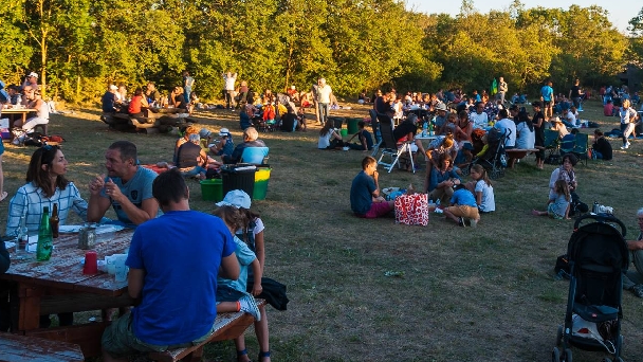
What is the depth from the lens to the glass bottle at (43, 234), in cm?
405.5
